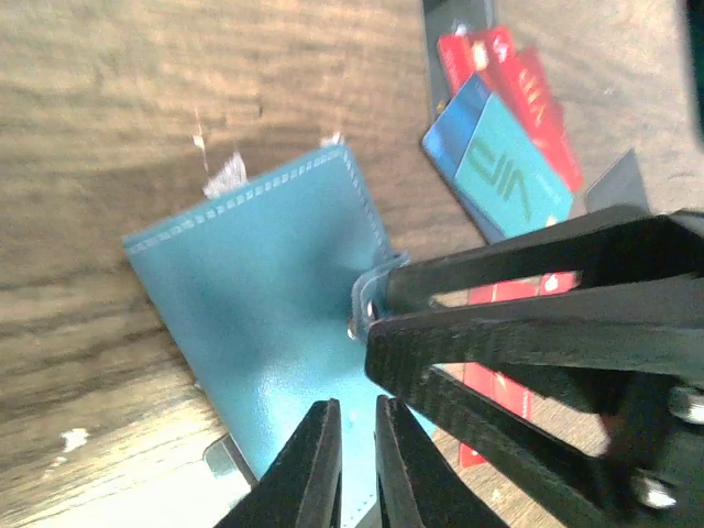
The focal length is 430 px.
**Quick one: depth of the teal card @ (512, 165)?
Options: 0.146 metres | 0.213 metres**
0.213 metres

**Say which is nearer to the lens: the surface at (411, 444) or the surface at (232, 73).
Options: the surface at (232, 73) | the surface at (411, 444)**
the surface at (411, 444)

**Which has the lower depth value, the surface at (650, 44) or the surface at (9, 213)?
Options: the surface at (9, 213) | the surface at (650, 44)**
the surface at (9, 213)

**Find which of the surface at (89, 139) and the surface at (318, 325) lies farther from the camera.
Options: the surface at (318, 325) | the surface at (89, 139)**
the surface at (318, 325)

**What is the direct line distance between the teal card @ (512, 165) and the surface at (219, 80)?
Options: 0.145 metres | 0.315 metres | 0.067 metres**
0.145 metres

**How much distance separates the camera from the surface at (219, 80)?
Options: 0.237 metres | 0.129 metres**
0.129 metres

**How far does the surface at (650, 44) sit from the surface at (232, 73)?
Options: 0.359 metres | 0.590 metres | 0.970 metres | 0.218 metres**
0.359 metres

